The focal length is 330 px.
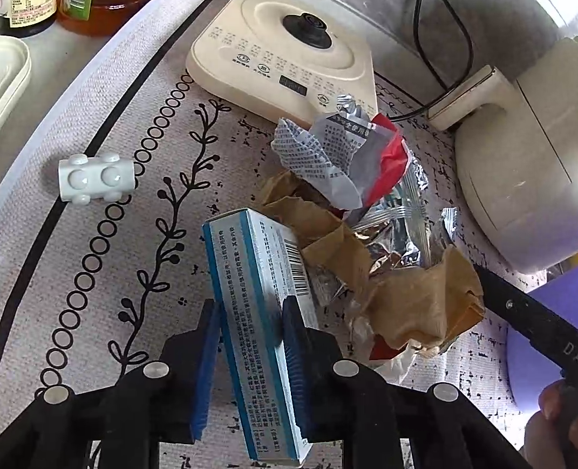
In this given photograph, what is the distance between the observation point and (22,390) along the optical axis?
0.106m

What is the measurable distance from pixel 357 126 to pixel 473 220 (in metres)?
0.273

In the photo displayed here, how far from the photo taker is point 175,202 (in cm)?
18.7

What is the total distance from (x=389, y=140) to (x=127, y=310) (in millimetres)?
158

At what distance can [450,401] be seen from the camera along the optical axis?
0.067 meters

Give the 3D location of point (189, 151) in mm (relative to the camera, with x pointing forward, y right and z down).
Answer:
(207, -65, -55)

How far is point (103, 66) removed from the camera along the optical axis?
17.1 cm

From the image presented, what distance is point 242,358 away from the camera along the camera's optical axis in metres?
0.116

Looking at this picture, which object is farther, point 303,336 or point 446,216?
point 446,216

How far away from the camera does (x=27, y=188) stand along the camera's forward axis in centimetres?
13.4

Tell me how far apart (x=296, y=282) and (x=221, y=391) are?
0.232 ft

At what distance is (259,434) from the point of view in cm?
10.9

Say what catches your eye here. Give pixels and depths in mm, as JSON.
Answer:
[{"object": "small white block", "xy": [95, 176], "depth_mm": 146}]

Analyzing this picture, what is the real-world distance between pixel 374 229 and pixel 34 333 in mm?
184

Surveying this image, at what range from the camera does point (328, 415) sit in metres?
0.070

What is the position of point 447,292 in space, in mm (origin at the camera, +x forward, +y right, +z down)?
(159, 84, 31)

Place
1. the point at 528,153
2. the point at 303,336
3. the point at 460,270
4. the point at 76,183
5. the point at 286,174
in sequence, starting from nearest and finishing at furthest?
the point at 303,336, the point at 76,183, the point at 460,270, the point at 286,174, the point at 528,153

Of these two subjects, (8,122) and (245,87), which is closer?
(8,122)
